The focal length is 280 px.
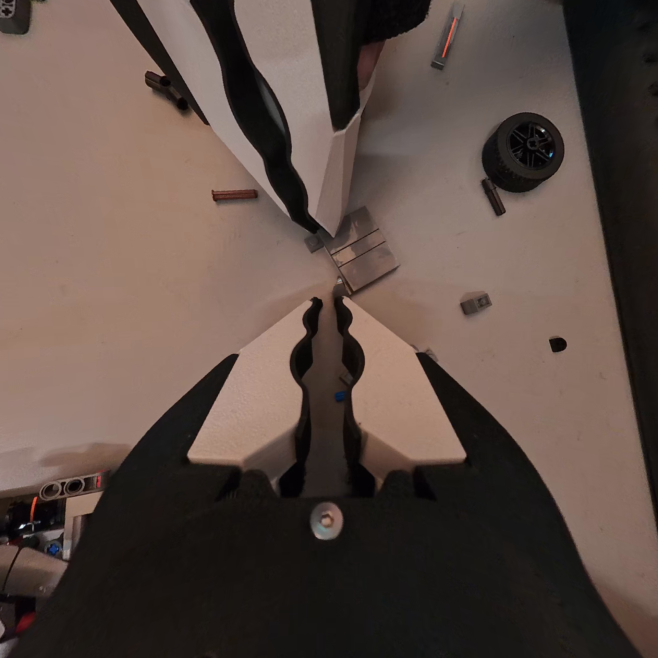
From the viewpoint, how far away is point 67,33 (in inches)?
6.23

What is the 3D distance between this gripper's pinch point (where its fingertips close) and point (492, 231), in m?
0.111

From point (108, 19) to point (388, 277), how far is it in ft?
0.731

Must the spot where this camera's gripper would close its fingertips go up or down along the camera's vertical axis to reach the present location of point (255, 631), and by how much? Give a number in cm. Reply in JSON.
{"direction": "down", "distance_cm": 5.7}

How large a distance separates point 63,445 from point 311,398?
0.126 m

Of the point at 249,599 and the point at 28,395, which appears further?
the point at 28,395

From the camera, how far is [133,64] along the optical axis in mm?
160

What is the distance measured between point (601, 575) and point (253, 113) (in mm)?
291

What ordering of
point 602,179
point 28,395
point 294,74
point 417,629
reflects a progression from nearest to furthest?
point 417,629, point 294,74, point 28,395, point 602,179

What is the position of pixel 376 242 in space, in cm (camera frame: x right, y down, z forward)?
(2.7, -5.0, 16.0)

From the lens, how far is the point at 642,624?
0.154 m

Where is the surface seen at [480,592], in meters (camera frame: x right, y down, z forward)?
(0.023, 0.039, 0.041)

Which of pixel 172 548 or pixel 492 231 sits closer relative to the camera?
pixel 172 548

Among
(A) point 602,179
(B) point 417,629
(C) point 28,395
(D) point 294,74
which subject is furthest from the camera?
(A) point 602,179

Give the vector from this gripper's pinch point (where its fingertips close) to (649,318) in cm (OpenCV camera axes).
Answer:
(18.6, 0.9, 0.8)

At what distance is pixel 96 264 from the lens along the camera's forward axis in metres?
0.148

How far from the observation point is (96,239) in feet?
0.490

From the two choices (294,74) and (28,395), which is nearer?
(294,74)

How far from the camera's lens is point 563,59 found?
0.185 m

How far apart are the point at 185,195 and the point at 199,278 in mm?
49

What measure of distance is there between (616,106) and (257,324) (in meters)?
0.254

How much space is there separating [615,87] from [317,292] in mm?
223

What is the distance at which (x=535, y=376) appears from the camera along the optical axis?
6.42 inches

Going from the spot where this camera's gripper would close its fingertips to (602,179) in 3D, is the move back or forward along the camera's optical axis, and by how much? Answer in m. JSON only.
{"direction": "forward", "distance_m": 0.024}

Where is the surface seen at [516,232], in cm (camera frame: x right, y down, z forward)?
(11.6, -6.0, 17.1)

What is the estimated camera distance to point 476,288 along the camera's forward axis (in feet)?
0.542

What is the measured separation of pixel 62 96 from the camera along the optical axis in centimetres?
15.5
